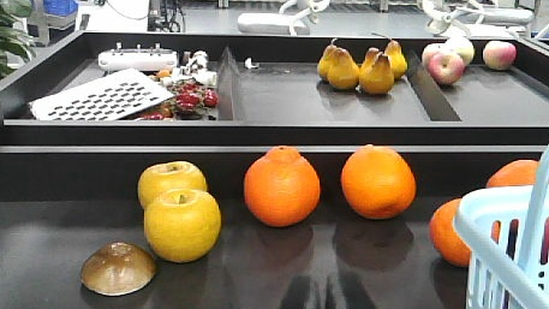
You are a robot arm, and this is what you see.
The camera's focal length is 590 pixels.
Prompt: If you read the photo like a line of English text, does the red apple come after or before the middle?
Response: After

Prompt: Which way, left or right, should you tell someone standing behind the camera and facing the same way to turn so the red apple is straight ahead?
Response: Right

